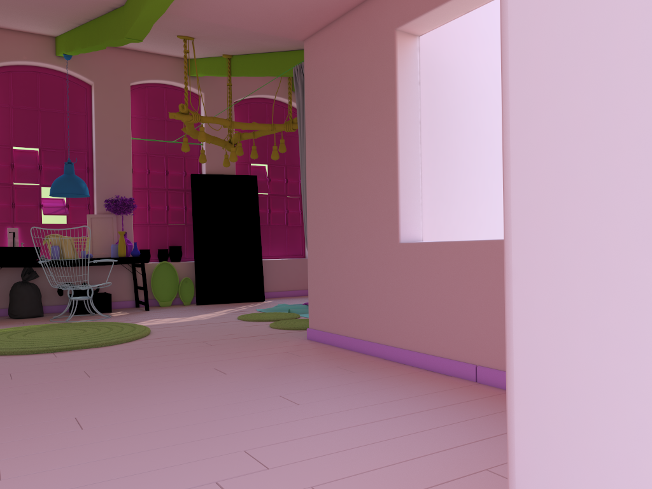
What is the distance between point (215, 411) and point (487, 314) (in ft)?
5.84

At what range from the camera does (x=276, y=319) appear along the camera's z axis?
699 centimetres

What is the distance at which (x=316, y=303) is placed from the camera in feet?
17.8

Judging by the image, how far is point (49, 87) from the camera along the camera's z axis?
8.61m

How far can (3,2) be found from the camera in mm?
5401

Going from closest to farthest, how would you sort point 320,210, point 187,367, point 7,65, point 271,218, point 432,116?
1. point 187,367
2. point 432,116
3. point 320,210
4. point 7,65
5. point 271,218

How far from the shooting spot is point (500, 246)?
3515 millimetres

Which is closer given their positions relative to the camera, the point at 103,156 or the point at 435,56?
the point at 435,56

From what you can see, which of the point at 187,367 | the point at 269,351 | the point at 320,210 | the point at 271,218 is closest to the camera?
the point at 187,367

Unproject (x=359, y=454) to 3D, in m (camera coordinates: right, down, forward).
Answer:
(0.14, 0.88, 2.44)

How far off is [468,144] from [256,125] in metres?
2.96

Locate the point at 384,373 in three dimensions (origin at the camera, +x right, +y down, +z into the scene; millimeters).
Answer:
(417, 866, 3995)

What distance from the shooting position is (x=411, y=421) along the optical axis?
9.46ft

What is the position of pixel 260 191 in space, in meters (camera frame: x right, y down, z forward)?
(-1.21, -1.08, 10.35)

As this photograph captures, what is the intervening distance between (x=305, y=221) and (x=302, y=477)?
3.61 meters

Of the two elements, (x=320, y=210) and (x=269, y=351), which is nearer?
(x=269, y=351)

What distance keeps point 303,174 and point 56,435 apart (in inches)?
137

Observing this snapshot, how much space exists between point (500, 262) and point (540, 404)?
2966mm

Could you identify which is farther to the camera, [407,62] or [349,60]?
[349,60]

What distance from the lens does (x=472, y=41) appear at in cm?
489

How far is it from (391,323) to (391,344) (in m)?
0.16

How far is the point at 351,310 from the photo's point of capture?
4921mm

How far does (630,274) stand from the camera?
58cm
